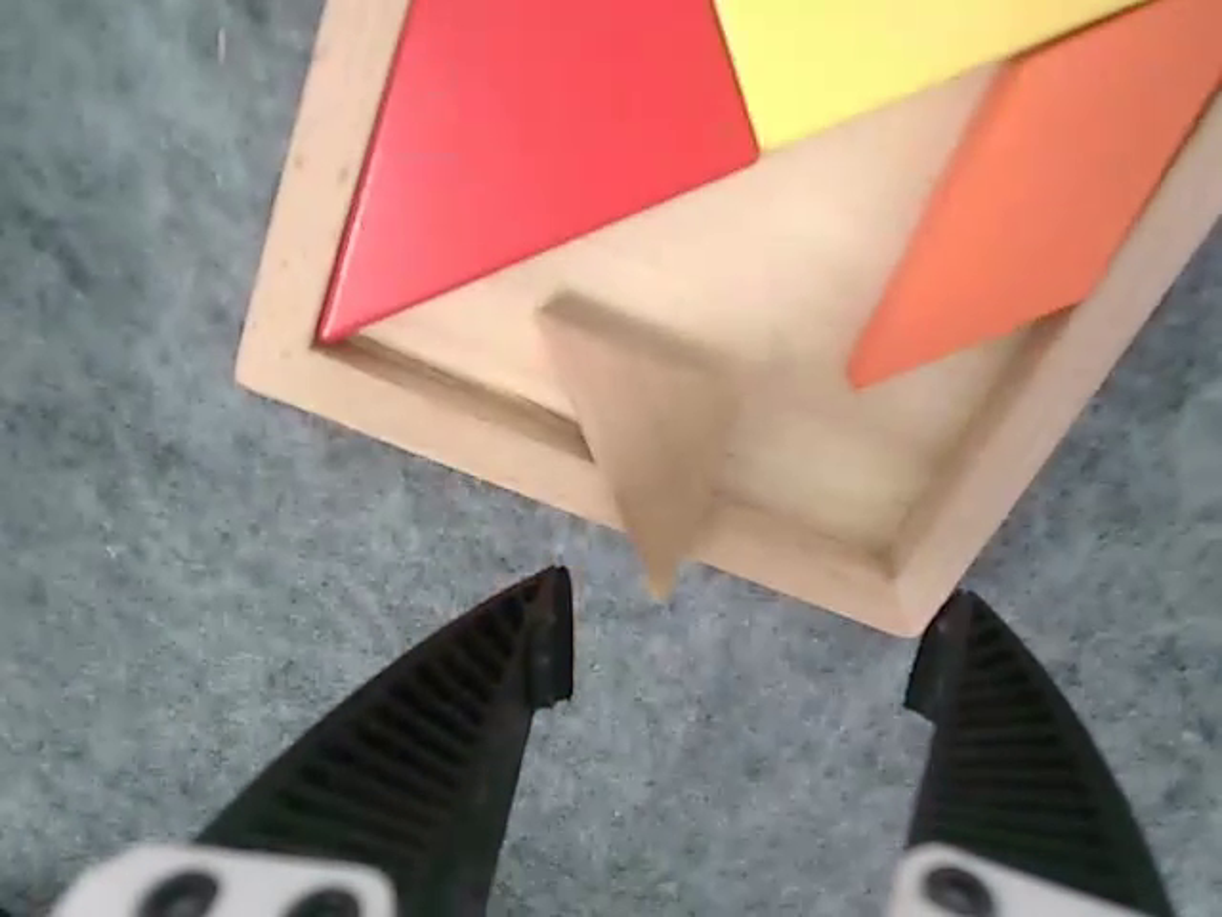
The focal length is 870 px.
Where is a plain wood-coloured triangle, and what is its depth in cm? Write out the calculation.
Position in the image: (642, 409)
Endpoints: (593, 452), (734, 390)
Span in the image = √((734 - 593)² + (452 - 390)²) = 154 px
Physical span ≈ 2.5 cm
Distance from the camera = focal length · physical span / span in the image = 870 · 2.5 / 154 = 14.1 cm
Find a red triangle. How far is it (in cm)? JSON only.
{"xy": [537, 134], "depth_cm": 12.0}
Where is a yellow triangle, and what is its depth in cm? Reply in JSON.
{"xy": [860, 48], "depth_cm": 11.5}
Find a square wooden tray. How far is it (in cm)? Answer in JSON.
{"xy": [304, 304], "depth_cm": 13.0}
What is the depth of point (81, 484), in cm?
15.1
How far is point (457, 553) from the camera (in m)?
0.155
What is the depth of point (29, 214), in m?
0.134
